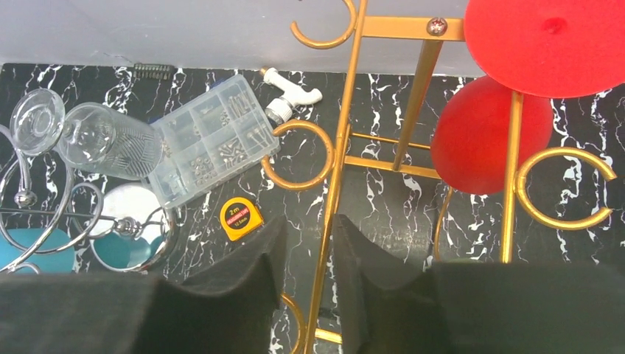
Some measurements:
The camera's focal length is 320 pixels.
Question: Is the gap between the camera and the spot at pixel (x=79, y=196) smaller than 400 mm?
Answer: no

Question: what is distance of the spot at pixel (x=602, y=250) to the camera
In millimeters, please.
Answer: The depth is 420 mm.

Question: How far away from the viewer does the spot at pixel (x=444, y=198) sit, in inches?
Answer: 18.1 in from the camera.

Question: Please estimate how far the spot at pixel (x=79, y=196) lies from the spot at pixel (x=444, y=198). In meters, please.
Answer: About 0.596 m, straight-line.

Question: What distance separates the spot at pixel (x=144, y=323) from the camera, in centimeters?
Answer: The camera is 3.7 cm from the spot at pixel (x=144, y=323).

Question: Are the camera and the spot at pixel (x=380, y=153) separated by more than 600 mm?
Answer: no

